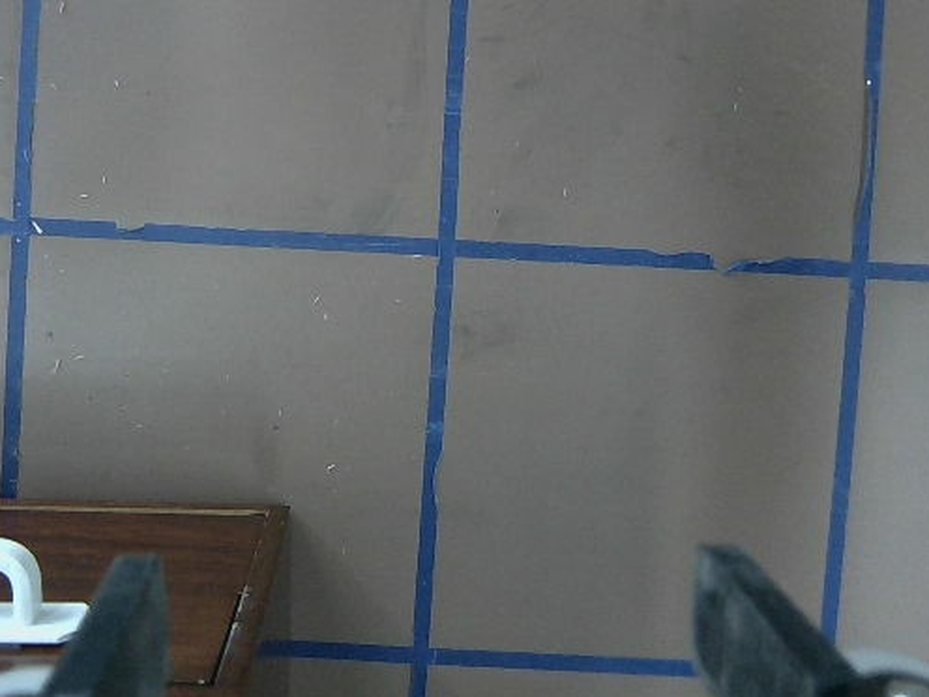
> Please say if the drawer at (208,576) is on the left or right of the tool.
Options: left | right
left
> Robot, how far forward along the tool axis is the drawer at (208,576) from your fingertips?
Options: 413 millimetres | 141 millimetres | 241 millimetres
241 millimetres
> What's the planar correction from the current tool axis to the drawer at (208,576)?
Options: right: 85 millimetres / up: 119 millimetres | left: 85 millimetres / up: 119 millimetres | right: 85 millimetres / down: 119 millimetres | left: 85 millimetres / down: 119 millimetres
left: 85 millimetres / down: 119 millimetres
